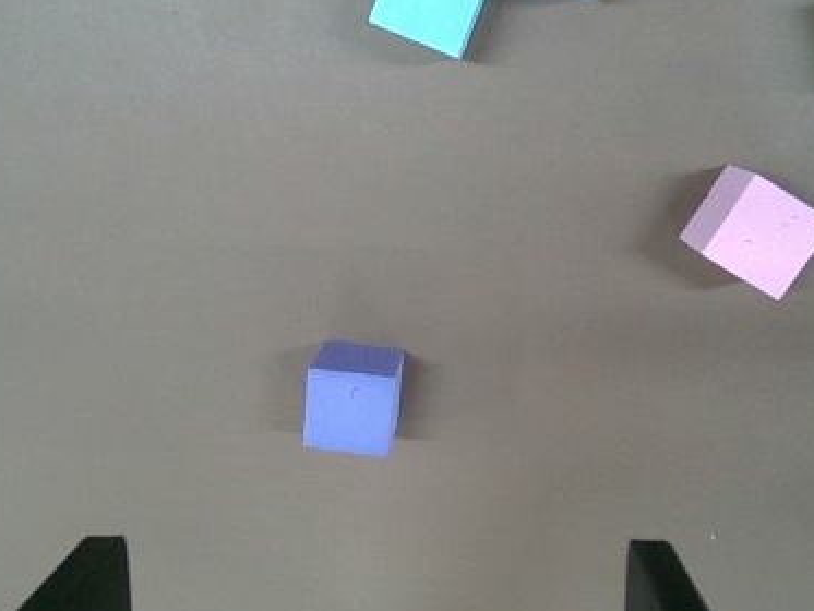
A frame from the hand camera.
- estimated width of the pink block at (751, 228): 76 millimeters
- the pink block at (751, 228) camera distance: 529 millimeters
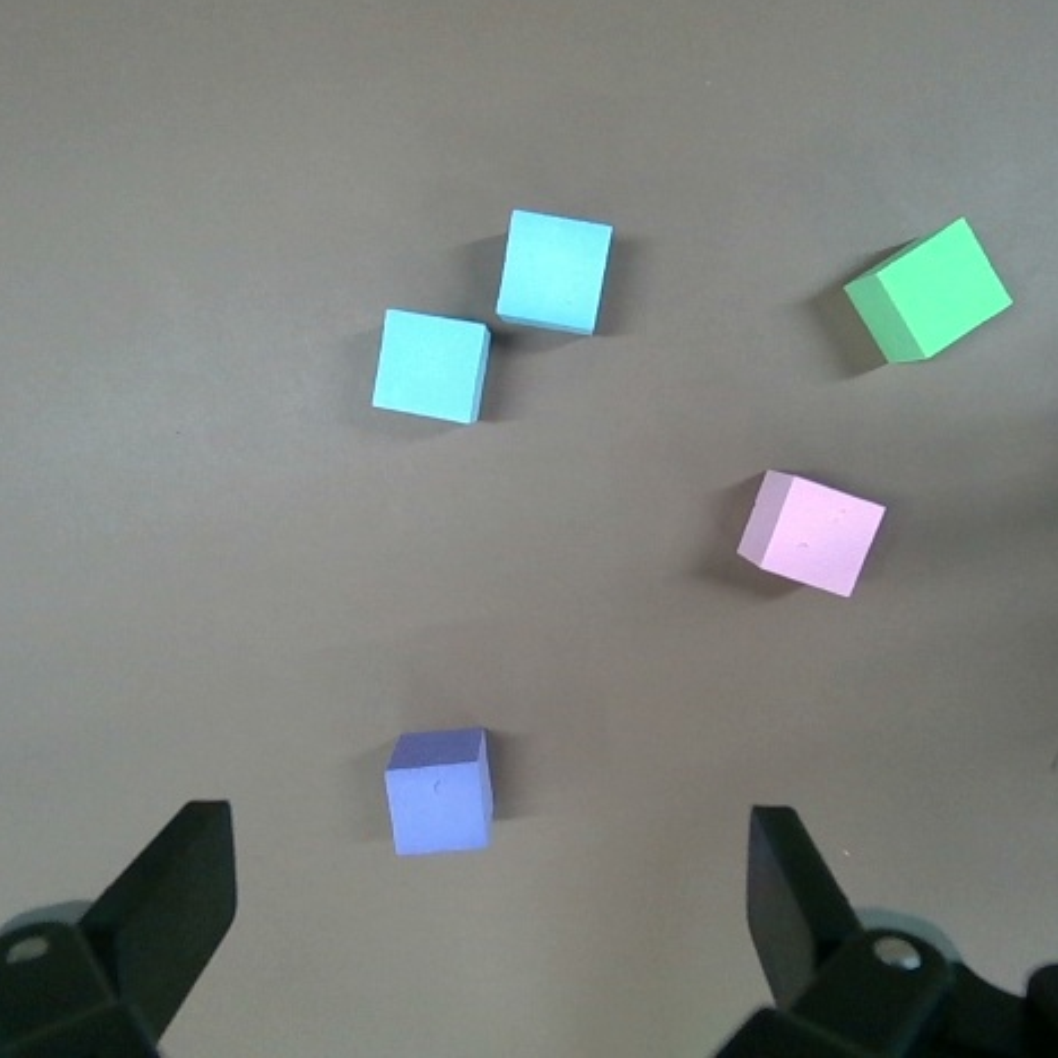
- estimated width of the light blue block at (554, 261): 59 millimeters
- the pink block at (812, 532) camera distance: 532 millimeters
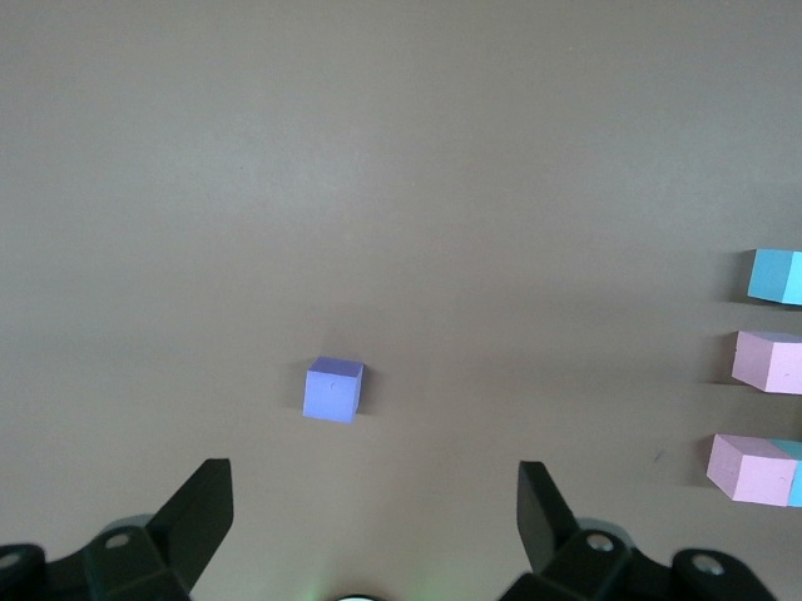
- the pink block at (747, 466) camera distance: 567 millimeters
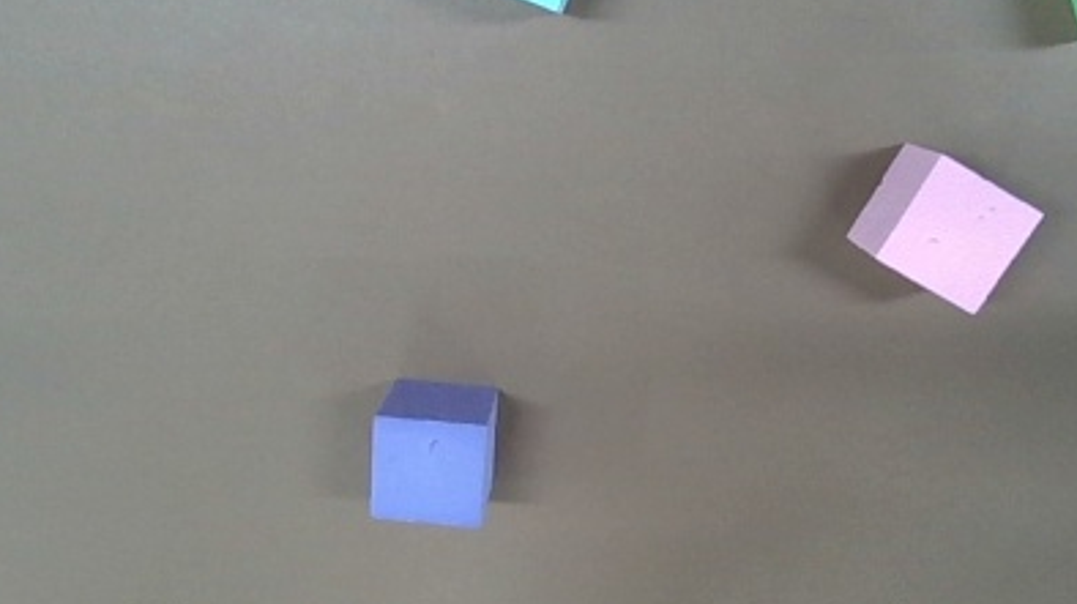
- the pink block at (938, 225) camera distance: 519 millimeters
